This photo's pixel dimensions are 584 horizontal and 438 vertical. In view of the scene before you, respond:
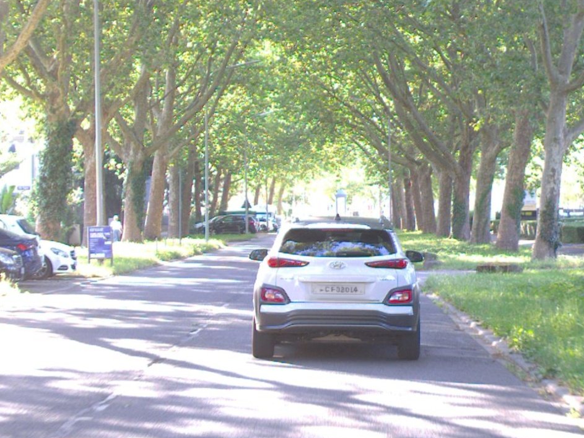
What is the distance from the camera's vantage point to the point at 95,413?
54.5ft

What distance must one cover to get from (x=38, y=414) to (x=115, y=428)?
1372 mm

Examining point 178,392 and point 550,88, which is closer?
point 178,392

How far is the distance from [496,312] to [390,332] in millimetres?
10217

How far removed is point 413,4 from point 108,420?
63136 mm

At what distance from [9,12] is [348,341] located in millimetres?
36403

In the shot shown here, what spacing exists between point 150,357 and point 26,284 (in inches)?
709

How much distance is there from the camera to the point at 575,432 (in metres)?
15.3

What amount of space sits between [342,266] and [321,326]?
65 centimetres

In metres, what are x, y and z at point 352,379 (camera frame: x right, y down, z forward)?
(0.58, 1.54, 20.47)

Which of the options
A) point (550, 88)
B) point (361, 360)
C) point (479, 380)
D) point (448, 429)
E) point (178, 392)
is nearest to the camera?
point (448, 429)

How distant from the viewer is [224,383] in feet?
64.3

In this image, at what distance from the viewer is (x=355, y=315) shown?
2182cm

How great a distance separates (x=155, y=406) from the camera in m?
17.2

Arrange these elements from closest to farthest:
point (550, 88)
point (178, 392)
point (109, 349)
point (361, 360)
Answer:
1. point (178, 392)
2. point (361, 360)
3. point (109, 349)
4. point (550, 88)

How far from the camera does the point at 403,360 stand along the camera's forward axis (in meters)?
22.9

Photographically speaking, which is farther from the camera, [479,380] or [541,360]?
[541,360]

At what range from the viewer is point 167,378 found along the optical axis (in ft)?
66.3

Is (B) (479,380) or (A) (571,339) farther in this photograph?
(A) (571,339)

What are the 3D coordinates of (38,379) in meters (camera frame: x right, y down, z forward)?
(-2.39, 1.51, 20.18)

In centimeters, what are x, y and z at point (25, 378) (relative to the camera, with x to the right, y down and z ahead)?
(-254, 151, 2028)

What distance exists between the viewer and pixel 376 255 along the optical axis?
71.8 ft

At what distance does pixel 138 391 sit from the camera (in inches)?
738
